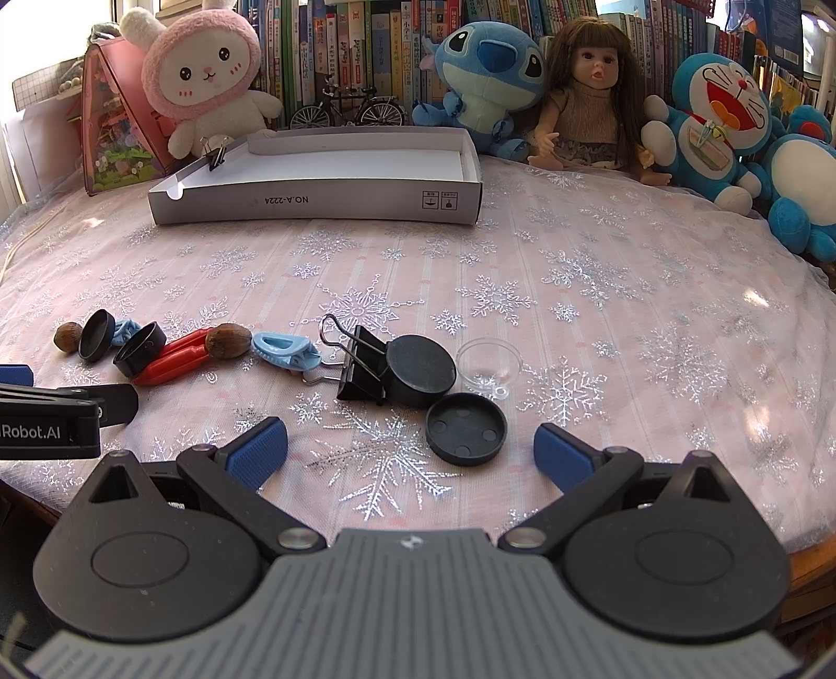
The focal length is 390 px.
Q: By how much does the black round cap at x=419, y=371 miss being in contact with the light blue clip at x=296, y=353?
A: About 3.2 cm
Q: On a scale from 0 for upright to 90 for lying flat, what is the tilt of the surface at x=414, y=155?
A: About 88 degrees
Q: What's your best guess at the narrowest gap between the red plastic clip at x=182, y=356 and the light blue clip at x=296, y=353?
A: About 2.4 cm
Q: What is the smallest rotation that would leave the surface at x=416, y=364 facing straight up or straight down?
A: About 20 degrees
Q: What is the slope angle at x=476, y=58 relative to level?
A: About 84 degrees
